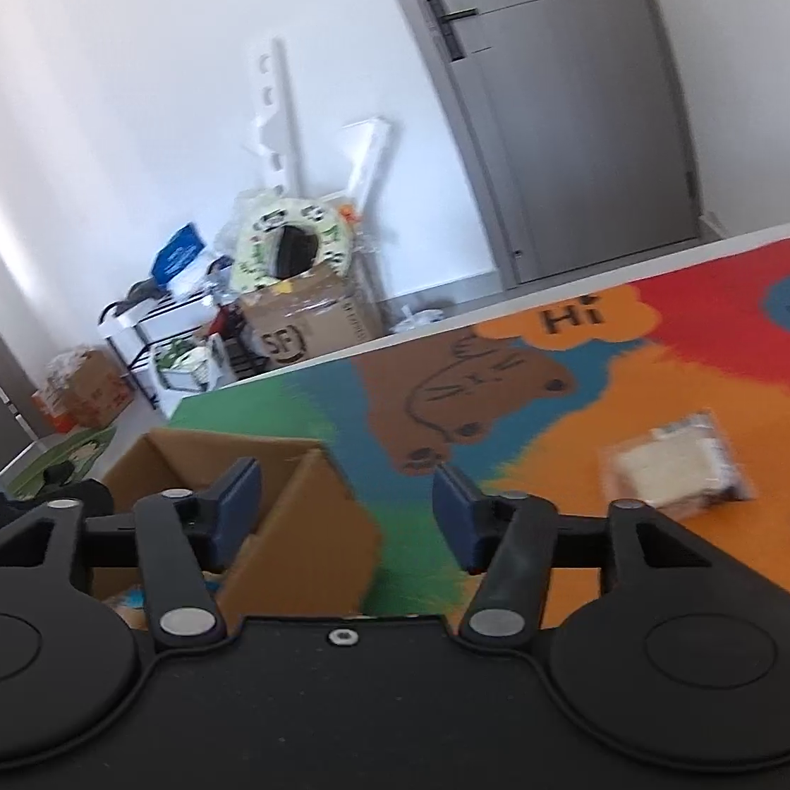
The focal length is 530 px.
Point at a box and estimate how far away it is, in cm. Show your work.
Position in the image: (314, 314)
Edges: (259, 337), (367, 293)
Span in the image = √((367 − 259)² + (337 − 293)²) = 117 px
Actual span ≈ 41.1 cm
Depth = focal length × actual span ÷ span in the image = 530 × 41.1 ÷ 117 = 186.2 cm
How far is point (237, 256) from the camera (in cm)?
167.8
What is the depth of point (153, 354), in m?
1.96
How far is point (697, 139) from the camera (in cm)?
144.7
